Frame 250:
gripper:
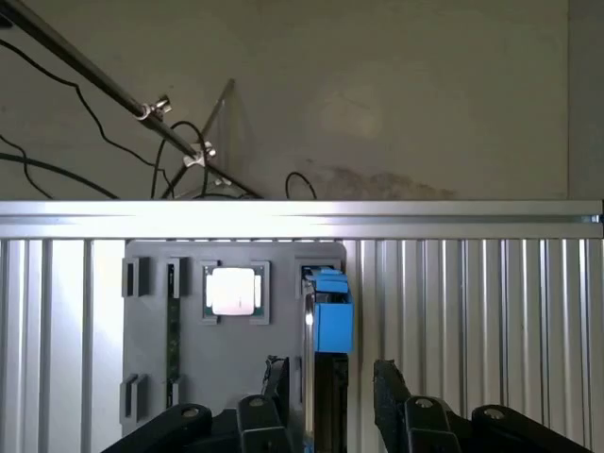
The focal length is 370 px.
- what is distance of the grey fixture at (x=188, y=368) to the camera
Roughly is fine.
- Depth: 34 cm.
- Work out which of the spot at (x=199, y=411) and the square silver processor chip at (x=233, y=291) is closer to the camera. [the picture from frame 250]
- The spot at (x=199, y=411), by the look of it.
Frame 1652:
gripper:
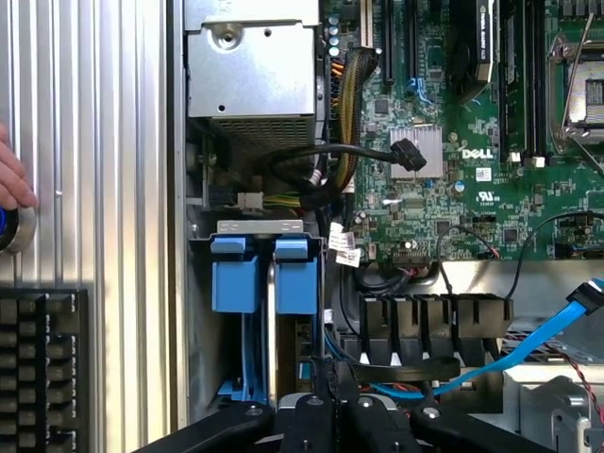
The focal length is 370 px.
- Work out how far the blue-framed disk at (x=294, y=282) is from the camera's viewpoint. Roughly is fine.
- Its depth is about 19 cm.
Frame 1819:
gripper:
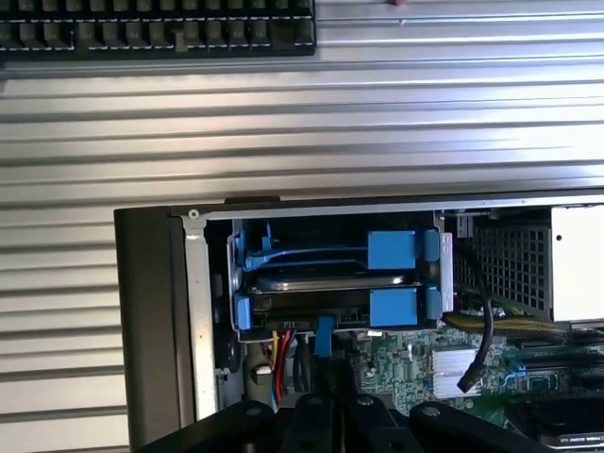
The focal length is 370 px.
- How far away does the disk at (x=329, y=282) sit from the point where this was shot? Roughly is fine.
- It's roughly 21 cm from the lens.
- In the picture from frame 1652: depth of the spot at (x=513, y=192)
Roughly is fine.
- It's 32 cm away.
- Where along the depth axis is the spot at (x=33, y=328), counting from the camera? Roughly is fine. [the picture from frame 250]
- The camera is 35 cm from the spot at (x=33, y=328).
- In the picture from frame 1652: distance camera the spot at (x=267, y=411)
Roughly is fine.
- Estimated at 10 cm.
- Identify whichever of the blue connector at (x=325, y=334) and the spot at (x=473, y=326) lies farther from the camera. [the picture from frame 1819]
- The spot at (x=473, y=326) sits farther back.
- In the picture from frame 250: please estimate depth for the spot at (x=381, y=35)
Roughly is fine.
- 123 cm, roughly.
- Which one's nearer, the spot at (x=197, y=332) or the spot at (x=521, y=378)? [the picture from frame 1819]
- The spot at (x=197, y=332).
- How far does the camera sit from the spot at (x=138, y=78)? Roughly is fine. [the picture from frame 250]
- Somewhere near 120 cm.
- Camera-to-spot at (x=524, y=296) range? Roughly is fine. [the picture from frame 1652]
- Close to 33 cm.
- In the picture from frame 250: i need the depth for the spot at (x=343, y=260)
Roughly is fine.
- Approximately 35 cm.
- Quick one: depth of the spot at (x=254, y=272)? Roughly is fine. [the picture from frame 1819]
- The depth is 23 cm.
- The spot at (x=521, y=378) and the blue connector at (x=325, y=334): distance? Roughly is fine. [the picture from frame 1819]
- Best guess: 27 cm.
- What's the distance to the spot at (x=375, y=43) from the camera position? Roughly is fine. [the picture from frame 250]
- 123 cm, roughly.
